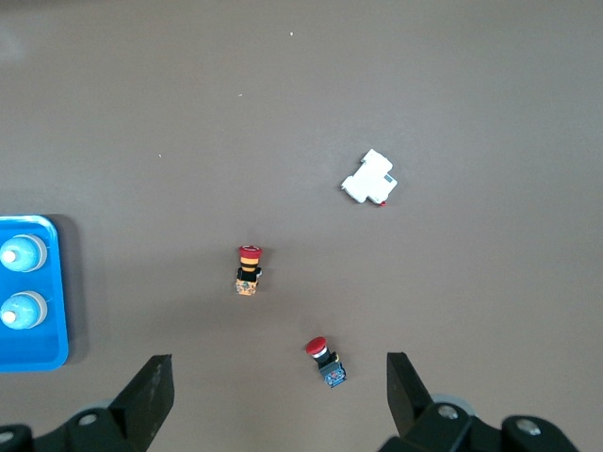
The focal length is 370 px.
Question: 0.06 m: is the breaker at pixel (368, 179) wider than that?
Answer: yes

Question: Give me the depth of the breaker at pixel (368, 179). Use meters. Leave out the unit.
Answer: 0.570

